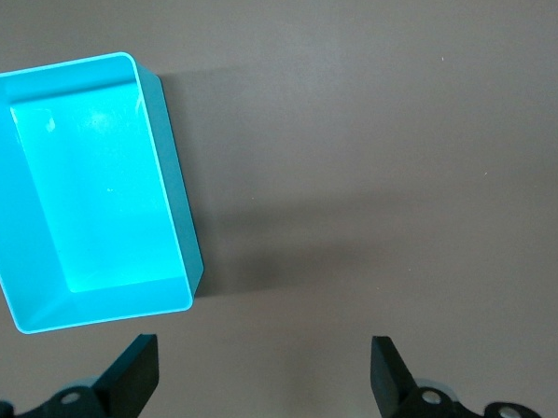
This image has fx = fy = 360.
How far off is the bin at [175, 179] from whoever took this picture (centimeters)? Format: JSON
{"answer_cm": 49.5}
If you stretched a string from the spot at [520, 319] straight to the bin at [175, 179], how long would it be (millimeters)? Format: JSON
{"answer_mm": 578}
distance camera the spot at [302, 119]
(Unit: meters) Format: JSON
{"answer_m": 0.510}
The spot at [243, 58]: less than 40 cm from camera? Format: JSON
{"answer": false}
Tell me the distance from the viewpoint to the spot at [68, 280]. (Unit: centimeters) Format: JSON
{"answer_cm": 57.6}
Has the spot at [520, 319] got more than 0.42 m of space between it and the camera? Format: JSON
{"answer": true}
